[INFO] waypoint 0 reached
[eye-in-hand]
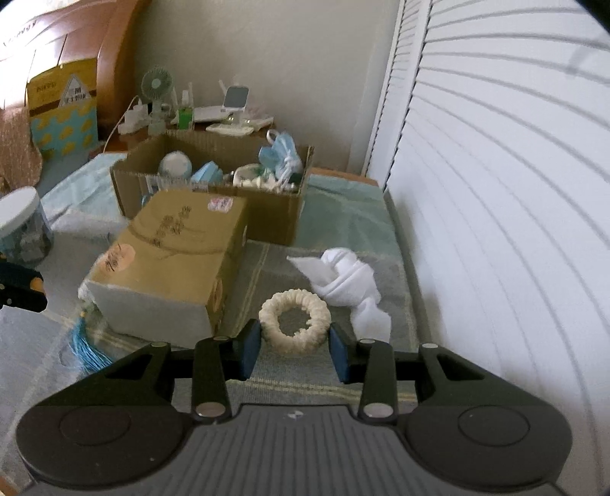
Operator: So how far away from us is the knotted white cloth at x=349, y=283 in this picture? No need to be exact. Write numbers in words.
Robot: Eight inches
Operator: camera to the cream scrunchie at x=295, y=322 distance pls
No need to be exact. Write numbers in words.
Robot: Nine inches
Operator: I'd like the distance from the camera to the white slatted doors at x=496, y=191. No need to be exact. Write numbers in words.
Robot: Seven inches
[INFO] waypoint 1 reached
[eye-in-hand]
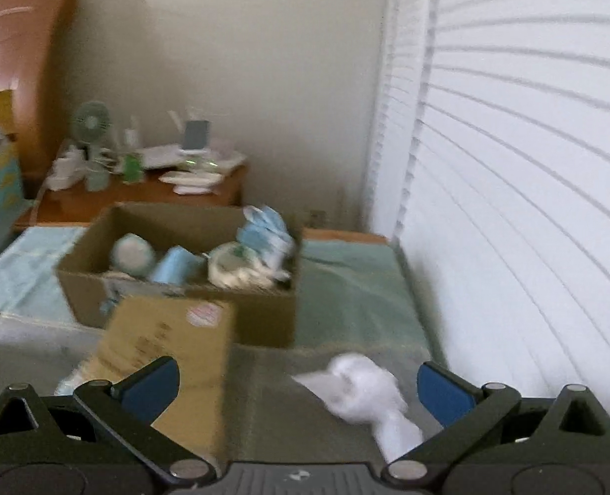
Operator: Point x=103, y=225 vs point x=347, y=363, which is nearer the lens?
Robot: Point x=347, y=363
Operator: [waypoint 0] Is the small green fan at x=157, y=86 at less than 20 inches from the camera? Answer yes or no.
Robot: No
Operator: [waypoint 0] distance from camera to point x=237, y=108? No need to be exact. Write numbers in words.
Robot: Twenty-seven inches
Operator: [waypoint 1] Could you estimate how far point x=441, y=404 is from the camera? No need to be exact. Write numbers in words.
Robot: Four inches
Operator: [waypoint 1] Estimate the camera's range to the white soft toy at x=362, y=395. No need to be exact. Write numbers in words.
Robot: Nine inches
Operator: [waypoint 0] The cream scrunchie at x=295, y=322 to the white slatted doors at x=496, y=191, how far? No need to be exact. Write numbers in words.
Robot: Eight inches
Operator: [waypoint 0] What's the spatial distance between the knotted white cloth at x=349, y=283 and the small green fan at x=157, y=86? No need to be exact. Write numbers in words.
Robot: Thirty-two inches
